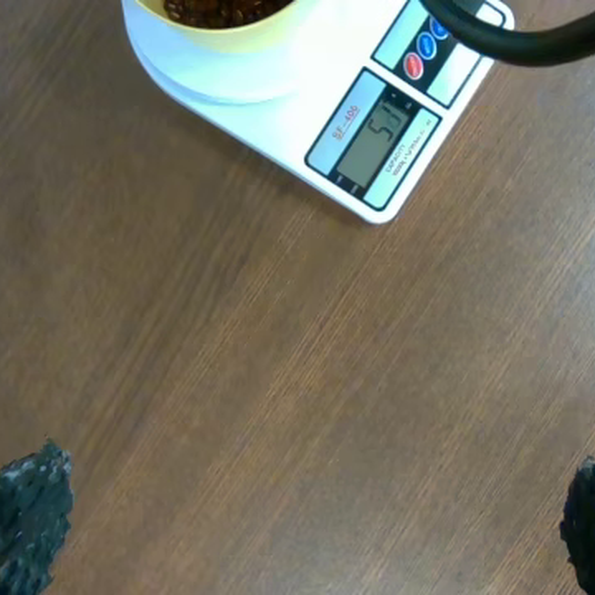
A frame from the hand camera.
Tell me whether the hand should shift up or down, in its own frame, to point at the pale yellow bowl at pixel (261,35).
up

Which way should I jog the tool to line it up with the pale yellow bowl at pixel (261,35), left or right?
left

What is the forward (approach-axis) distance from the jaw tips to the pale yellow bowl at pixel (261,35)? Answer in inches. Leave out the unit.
9.6

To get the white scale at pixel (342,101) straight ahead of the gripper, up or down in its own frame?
up

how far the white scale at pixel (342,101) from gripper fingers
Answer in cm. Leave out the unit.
26.5

